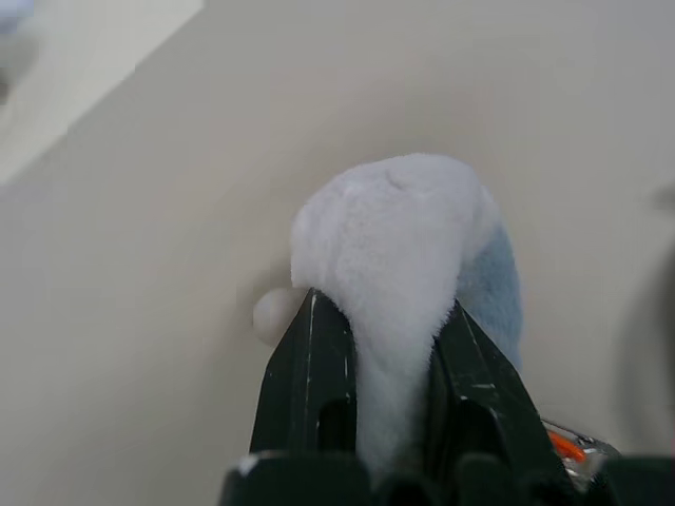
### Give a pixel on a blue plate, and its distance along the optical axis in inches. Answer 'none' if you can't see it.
none

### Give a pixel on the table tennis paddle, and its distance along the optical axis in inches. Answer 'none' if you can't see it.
none

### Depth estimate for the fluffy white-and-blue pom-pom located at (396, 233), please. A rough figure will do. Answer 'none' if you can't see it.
3 in.

